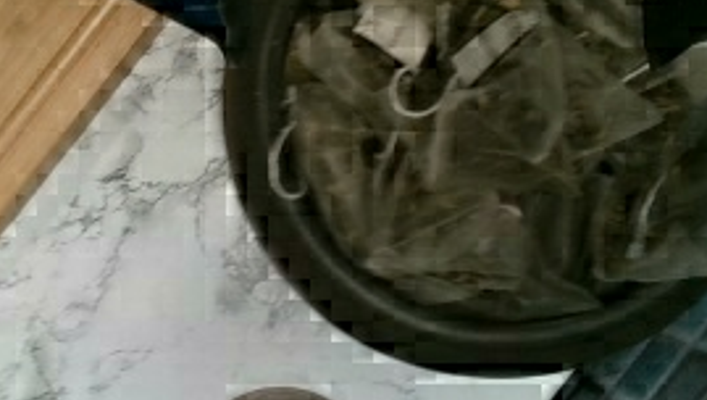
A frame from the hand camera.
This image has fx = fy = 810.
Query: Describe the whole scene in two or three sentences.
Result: A round black container filled with thin, see-through bags and some pale string-like loops sits on a white surface with grey marble veining. A light brown wooden surface is in the top left corner, and dark bluish tile-like shapes show at the bottom right. Part of a rounded brownish object peeks in at the bottom edge.
Query: Which one is deeper in the image, point (35, 201) or the round black bowl located at (511, 327)?
Result: Farther: point (35, 201)
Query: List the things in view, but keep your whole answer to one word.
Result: Container
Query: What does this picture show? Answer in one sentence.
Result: A round, dark container full of crumpled, see-through packets or bags sits on a white marble-patterned surface.
Query: Tell me how far into the scene point (30, 388) sits, measured from the camera.
Result: Depth: 361 mm.
Query: Do you think point (214, 251) or point (434, 240) is closer to the camera?
Result: Point (434, 240) is closest.
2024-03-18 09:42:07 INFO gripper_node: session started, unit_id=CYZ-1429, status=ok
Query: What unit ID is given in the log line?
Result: CYZ-1429
